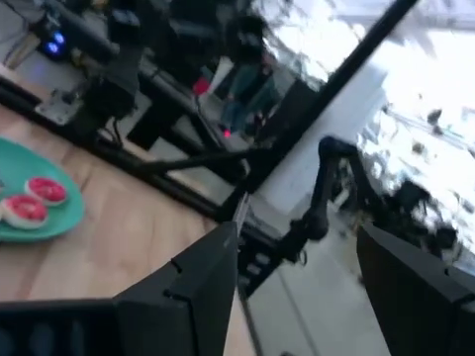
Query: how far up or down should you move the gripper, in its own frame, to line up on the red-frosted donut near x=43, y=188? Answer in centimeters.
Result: Move the gripper 9.9 cm down.
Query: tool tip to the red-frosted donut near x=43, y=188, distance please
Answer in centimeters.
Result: It measures 45.0 cm.
